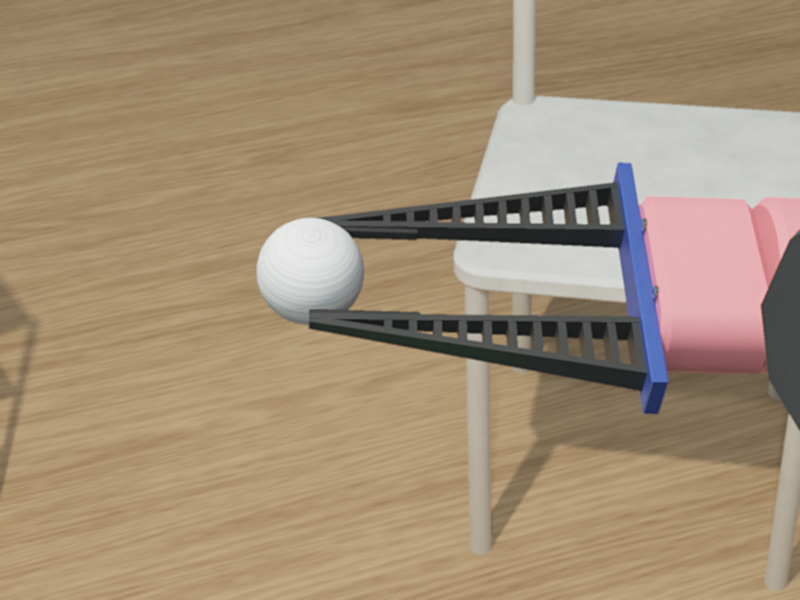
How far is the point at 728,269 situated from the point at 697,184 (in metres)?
1.30

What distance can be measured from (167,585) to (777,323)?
1.67 meters

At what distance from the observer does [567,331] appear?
544 mm

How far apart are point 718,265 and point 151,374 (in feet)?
6.00

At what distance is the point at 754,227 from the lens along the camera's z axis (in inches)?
22.06

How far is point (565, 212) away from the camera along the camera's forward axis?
586 mm

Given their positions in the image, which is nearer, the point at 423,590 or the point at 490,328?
the point at 490,328

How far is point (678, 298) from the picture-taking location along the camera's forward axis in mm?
533

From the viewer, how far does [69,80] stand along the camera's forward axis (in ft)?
10.16

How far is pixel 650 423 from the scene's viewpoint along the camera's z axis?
216.0cm

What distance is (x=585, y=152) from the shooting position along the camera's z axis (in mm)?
1888

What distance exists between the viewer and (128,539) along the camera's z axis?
2.02m

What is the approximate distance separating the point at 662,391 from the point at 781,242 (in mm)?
71

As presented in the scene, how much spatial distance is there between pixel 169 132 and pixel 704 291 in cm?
245.4

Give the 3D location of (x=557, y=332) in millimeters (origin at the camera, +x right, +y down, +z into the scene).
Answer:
(57, 12, 540)

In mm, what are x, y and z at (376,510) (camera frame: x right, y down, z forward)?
(-32, 287, 2040)

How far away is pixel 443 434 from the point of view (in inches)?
85.04

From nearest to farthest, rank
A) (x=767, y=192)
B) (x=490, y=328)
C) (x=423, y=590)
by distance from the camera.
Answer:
(x=490, y=328) < (x=767, y=192) < (x=423, y=590)

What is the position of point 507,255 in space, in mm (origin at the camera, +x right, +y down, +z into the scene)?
(123, -51, 1711)

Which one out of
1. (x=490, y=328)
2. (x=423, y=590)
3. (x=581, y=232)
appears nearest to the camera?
(x=490, y=328)

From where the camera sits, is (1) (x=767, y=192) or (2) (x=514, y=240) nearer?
(2) (x=514, y=240)

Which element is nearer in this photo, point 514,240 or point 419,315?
point 419,315

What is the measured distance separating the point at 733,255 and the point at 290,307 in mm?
163
